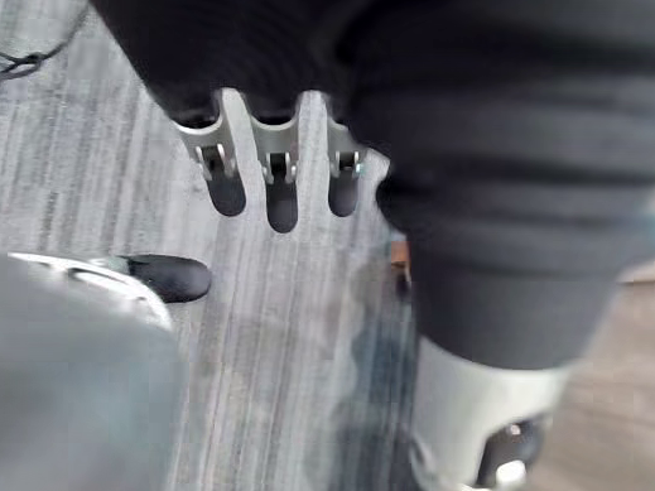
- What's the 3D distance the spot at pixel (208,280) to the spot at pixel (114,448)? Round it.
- 49 cm
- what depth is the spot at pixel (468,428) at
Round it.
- 8 cm
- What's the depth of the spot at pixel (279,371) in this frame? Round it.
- 63 cm
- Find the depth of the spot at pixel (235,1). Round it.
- 6 cm
